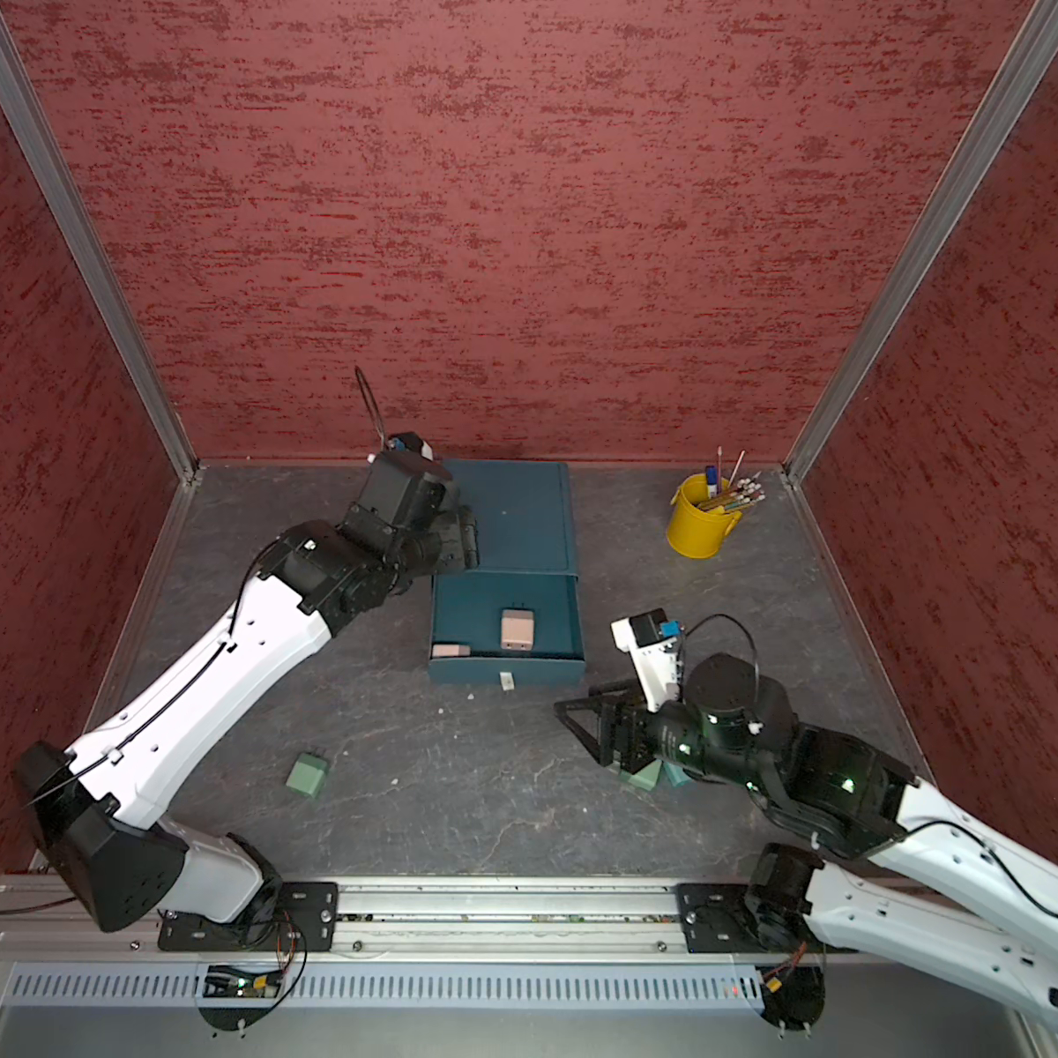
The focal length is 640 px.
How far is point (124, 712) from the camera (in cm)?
43.1
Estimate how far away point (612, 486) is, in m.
1.21
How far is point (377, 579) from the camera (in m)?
0.51
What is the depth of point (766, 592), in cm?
105.7
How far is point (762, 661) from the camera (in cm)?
97.6
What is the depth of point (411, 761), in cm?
87.8
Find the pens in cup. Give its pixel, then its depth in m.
(733, 491), 0.972 m
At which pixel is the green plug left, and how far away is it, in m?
(309, 775), 0.842 m
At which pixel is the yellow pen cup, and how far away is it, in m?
(696, 532), 1.059 m
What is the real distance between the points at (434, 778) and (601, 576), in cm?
43.2
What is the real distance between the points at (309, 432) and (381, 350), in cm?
24.3
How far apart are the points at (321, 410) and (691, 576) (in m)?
0.72
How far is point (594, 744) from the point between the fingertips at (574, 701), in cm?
6.8
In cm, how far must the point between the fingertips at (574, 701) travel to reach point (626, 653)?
10.2
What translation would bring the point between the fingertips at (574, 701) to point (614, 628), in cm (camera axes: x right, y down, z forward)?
3.1, -8.8, -5.6
